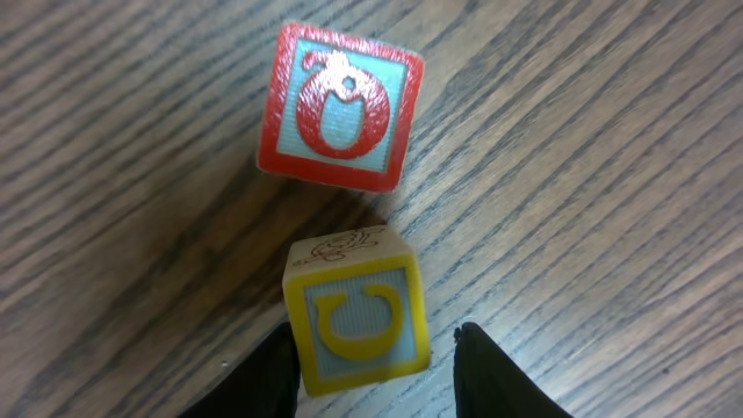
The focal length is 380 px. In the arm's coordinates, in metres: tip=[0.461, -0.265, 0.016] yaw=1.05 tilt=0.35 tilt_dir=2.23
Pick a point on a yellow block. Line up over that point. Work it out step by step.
Yellow block: at (356, 319)
Spot straight below the gripper: (368, 343)
Offset right in the picture ≈ -0.004 m
Offset up in the picture ≈ 0.011 m
Picture right, in the arm's axes = (cos(yaw), sin(yaw)) = (cos(1.05), sin(1.05)) = (0.498, 0.867)
Picture up, in the arm's axes = (-sin(yaw), cos(yaw)) = (-0.867, 0.498)
Move = offset right × picture right + offset up × picture up = -0.004 × (0.498, 0.867) + 0.011 × (-0.867, 0.498) = (-0.012, 0.002) m
Target = tip + move = (0.461, -0.265) + (-0.012, 0.002) = (0.449, -0.263) m
Length of the move = √((-0.012)² + 0.002²) = 0.012 m
Lined up before moving (within 0.02 m)? 0.012 < 0.02, so yes
